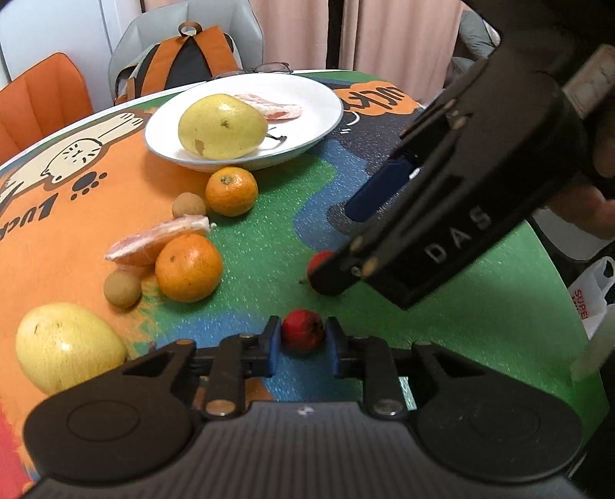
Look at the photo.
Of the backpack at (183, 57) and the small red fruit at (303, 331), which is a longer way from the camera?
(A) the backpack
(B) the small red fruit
A
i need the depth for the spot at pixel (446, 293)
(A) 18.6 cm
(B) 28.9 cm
A
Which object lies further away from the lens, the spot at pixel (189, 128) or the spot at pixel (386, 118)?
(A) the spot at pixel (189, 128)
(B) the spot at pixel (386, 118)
B
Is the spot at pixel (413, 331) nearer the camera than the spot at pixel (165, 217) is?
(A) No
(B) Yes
B
